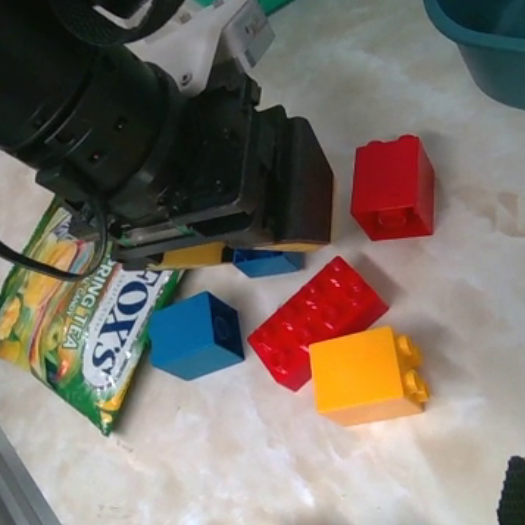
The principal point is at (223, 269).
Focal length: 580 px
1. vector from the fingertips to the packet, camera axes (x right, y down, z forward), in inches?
(-3.5, 0.2, 10.2)
